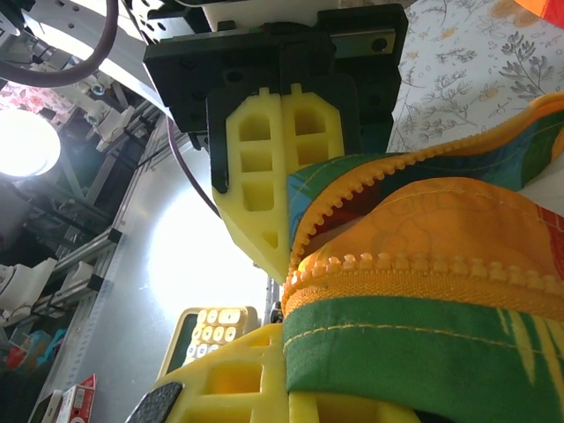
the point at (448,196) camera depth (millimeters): 76
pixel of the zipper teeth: (414,264)
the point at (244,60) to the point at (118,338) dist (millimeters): 557
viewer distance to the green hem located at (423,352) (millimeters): 55
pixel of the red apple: Not found.
